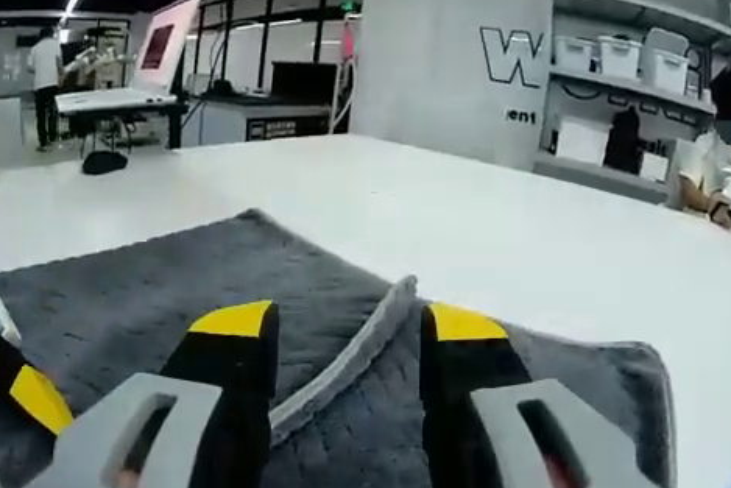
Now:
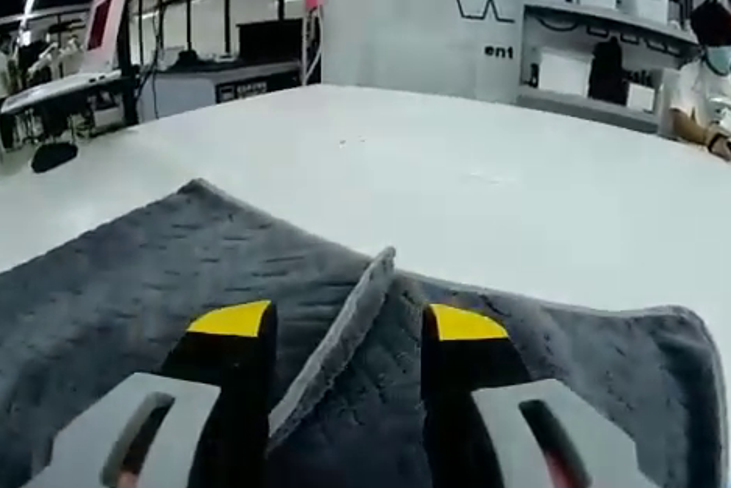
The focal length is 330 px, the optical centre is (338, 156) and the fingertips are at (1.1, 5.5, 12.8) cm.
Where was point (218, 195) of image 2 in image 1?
[273, 224]
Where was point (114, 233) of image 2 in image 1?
[179, 242]
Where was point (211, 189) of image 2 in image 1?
[266, 218]
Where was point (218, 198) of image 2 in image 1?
[273, 227]
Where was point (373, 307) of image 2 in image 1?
[389, 329]
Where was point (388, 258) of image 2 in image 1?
[411, 282]
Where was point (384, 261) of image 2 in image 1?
[407, 284]
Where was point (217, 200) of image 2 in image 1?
[272, 228]
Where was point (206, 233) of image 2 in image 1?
[266, 253]
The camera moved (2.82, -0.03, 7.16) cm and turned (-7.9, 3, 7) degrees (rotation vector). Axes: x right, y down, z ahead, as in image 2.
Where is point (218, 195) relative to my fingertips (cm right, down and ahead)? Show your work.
Match in image 1: (273, 224)
Lens distortion: too large to triangulate
Depth by eye ≈ 29.8 cm
Right of the camera ≈ -11.4 cm
Down from the camera ≈ 3.8 cm
Offset = (right, down, depth) - fingertips = (-11.4, 3.8, 29.8) - (1.1, 5.5, 12.8) = (-12.5, -1.7, 17.0) cm
Would closing now pinch that exact spot? no
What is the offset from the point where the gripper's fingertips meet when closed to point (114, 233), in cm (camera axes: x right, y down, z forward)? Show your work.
Match in image 1: (179, 242)
Lens distortion: too large to triangulate
Depth by eye ≈ 23.8 cm
Right of the camera ≈ -19.9 cm
Down from the camera ≈ 6.8 cm
Offset = (right, down, depth) - fingertips = (-19.9, 6.8, 23.8) - (1.1, 5.5, 12.8) = (-21.0, 1.3, 11.0) cm
Would closing now pinch that exact spot? no
